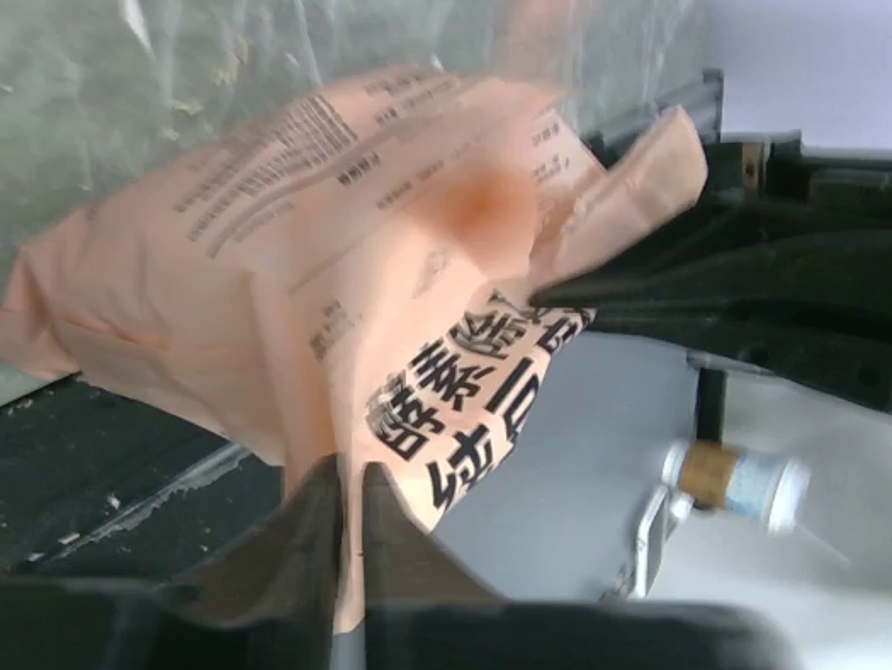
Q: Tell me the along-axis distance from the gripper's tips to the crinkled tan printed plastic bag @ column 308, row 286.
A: approximately 48 mm
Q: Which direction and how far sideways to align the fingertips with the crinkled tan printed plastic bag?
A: 13 mm left
